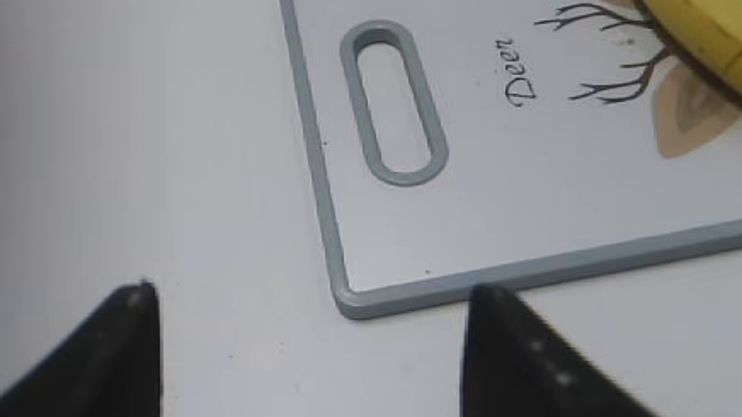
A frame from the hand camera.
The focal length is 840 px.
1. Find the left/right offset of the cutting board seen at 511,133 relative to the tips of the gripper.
My estimate is 10.0 centimetres to the right.
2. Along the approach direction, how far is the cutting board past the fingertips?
26.4 centimetres from the fingertips.
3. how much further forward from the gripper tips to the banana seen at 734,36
That'd be 26.1 centimetres.
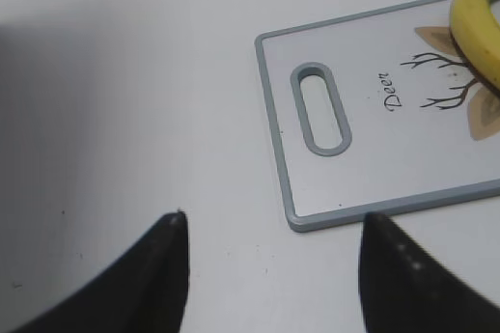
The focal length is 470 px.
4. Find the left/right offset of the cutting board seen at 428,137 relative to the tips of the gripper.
My estimate is 12.9 centimetres to the right.
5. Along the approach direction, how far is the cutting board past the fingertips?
25.0 centimetres from the fingertips.
